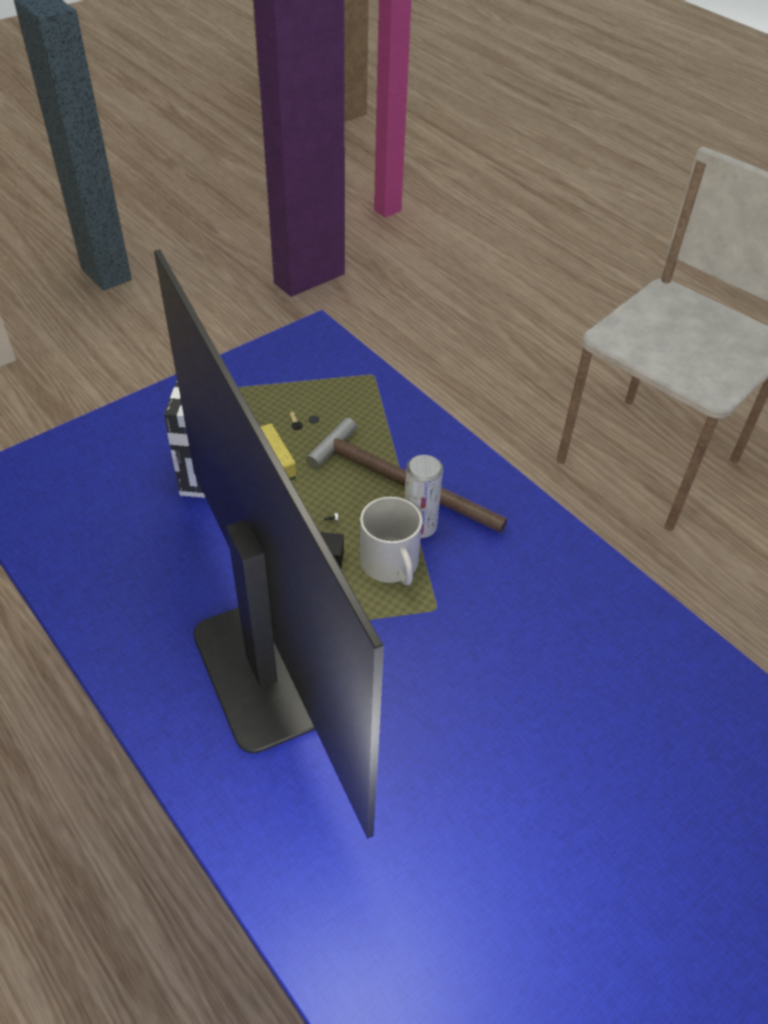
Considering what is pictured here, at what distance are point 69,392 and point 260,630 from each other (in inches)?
81.46

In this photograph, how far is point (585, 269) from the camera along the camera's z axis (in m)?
3.474

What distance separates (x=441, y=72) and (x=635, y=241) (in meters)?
1.662

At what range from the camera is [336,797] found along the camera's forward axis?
3.689 ft

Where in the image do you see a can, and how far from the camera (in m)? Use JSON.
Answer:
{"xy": [424, 489], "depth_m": 1.316}

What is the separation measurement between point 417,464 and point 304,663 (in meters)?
0.414

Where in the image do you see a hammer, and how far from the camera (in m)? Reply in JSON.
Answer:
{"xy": [395, 473], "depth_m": 1.461}

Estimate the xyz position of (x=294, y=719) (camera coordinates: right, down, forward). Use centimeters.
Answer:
(-11.5, 26.7, 118.1)

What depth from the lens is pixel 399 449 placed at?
153.2cm

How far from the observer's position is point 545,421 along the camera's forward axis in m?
2.902

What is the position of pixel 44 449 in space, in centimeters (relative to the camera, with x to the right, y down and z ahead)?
(-55.8, -10.3, 150.8)

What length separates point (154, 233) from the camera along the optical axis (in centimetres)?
355.2

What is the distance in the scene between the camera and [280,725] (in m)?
1.175

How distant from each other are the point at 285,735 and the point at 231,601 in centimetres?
23.5

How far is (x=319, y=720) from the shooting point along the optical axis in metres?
1.032

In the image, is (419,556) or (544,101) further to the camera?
(544,101)

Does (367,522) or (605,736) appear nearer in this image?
(605,736)

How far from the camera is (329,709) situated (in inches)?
37.73

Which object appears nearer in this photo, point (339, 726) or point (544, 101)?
point (339, 726)
